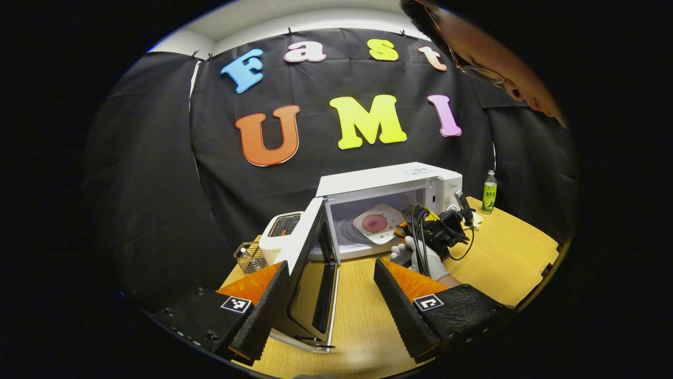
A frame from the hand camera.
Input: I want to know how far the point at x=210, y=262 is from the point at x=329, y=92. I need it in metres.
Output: 1.081 metres
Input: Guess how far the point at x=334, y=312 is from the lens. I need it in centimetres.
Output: 27.7 centimetres
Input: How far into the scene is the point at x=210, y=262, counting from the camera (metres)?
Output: 0.581 metres
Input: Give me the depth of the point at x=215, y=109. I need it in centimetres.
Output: 57.5 centimetres
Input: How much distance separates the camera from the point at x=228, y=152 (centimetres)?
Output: 63.8 centimetres
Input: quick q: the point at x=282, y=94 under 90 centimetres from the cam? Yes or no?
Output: yes
